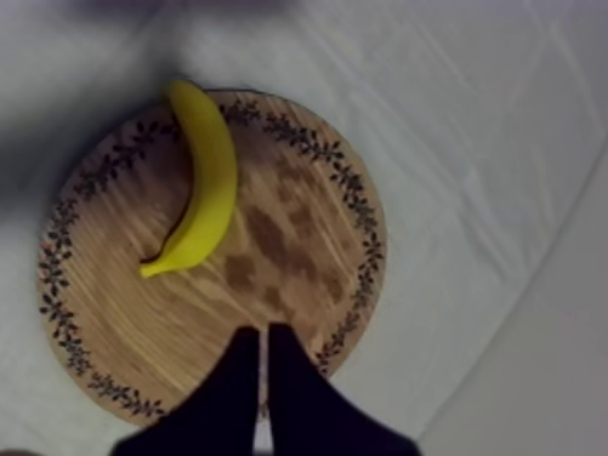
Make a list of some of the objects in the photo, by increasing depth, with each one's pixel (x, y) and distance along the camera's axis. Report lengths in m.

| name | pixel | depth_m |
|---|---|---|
| yellow banana | [205, 221] | 0.328 |
| round wooden board | [302, 246] | 0.404 |

